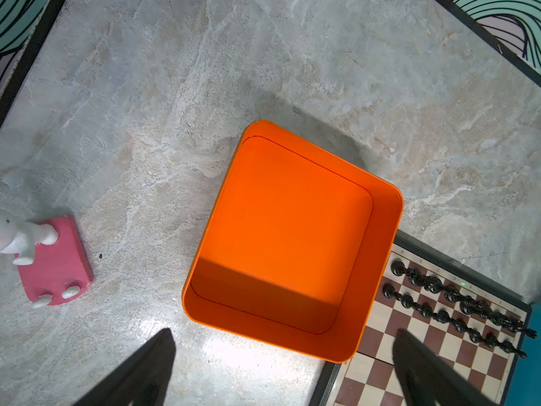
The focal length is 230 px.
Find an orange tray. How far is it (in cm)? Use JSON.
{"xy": [293, 252], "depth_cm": 27.6}
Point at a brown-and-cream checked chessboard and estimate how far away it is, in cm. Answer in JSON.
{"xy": [365, 385], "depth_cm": 28.6}
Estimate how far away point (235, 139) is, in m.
0.262
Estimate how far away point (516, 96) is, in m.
0.358
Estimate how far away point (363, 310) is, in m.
0.245
